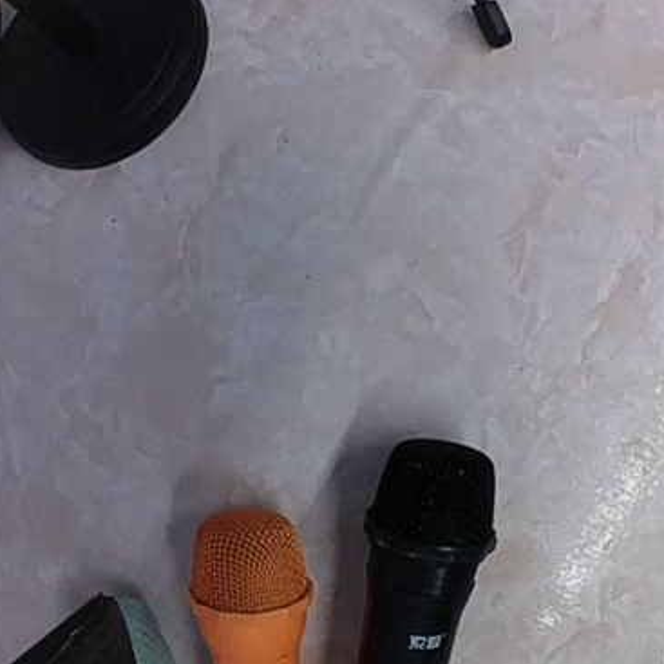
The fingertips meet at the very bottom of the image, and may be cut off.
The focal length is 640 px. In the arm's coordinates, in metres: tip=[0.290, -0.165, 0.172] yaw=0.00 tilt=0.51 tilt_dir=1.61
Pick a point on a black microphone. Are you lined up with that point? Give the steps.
Black microphone: at (431, 514)
Going straight down, the gripper lands at: (407, 481)
Gap right in the picture ~ 0.008 m
Gap up in the picture ~ -0.011 m
Picture right, in the arm's axes = (cos(yaw), sin(yaw)) = (cos(0.00), sin(0.00)) = (1.000, 0.000)
Picture up, in the arm's axes = (-sin(yaw), cos(yaw)) = (0.000, 1.000)
Move = gap right * picture right + gap up * picture up = 0.008 * (1.000, 0.000) + (-0.011) * (0.000, 1.000) = (0.008, -0.011) m
Goal = tip + move = (0.290, -0.165) + (0.008, -0.011) = (0.298, -0.176) m
Length of the move = sqrt(0.008**2 + (-0.011)**2) = 0.014 m
Lined up (within 0.02 m)? 0.014 < 0.02, so yes
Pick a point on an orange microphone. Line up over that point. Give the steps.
Orange microphone: at (250, 588)
Going straight down, the gripper lands at: (407, 481)
Gap right in the picture ~ -0.058 m
Gap up in the picture ~ -0.039 m
Picture right, in the arm's axes = (cos(yaw), sin(yaw)) = (cos(0.00), sin(0.00)) = (1.000, 0.000)
Picture up, in the arm's axes = (-sin(yaw), cos(yaw)) = (0.000, 1.000)
Move = gap right * picture right + gap up * picture up = -0.058 * (1.000, 0.000) + (-0.039) * (0.000, 1.000) = (-0.058, -0.039) m
Goal = tip + move = (0.290, -0.165) + (-0.058, -0.039) = (0.232, -0.204) m
Length of the move = sqrt((-0.058)**2 + (-0.039)**2) = 0.070 m
Lined up before the move (within 0.02 m)? 0.070 >= 0.02, so no
